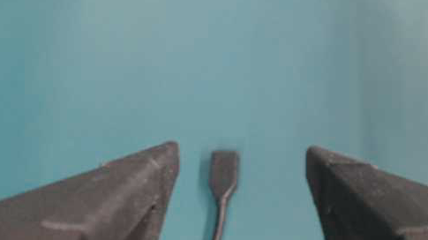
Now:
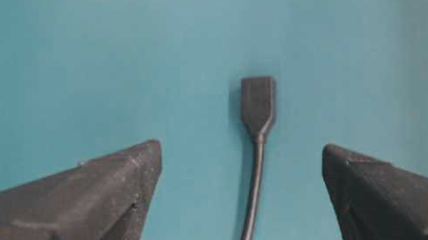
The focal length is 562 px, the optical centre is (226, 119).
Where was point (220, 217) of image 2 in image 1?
out of view
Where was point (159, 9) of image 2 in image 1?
[147, 89]
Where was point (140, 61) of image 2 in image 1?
[128, 130]
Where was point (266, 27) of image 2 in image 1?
[234, 112]
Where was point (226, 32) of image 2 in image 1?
[201, 113]
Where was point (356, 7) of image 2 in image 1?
[308, 102]
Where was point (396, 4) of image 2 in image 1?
[340, 103]
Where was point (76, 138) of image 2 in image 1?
hidden
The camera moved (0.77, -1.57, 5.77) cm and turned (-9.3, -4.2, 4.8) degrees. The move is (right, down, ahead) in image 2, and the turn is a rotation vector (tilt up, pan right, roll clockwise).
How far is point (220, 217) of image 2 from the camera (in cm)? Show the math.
Same point in image 1: out of view, so can't triangulate
Estimated depth ≈ 27.9 cm
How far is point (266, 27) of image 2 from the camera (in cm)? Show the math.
Same point in image 1: (234, 112)
Lens distortion: small
With the camera's turn undone = (234, 112) rotated by (9.3, 4.2, -4.8) degrees = (271, 17)
Disparity in y = 17 - 27 = -10 px
Pixels from centre = 17 - 119 = -102 px
Depth = (focal length * move down - pixels from centre * move ahead) / disparity = (562 * (-1.57) - (-102) * 5.77) / (-10) = (-882.34 - (-588.54)) / (-10) = -293.8 / (-10) = 29.4 cm
